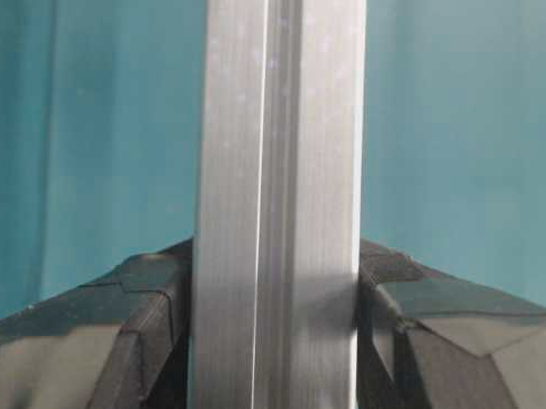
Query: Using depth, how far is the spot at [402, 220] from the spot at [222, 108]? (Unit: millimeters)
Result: approximately 401 mm
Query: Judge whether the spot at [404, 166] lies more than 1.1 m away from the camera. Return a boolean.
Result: false
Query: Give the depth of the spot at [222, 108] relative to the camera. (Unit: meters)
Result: approximately 0.123 m
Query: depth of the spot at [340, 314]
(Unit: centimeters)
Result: approximately 12.2 cm
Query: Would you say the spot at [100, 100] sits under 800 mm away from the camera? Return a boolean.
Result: true
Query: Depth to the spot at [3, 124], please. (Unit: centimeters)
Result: approximately 51.0 cm
